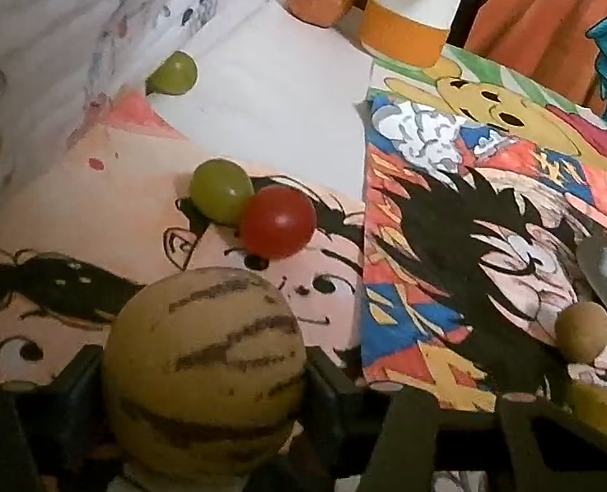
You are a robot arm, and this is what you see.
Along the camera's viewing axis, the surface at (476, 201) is 13.7 inches out.
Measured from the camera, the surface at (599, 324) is 9.5 inches away.
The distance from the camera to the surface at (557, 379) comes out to 9.4 inches.
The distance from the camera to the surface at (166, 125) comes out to 11.1 inches.
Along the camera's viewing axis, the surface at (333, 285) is 9.4 inches out.
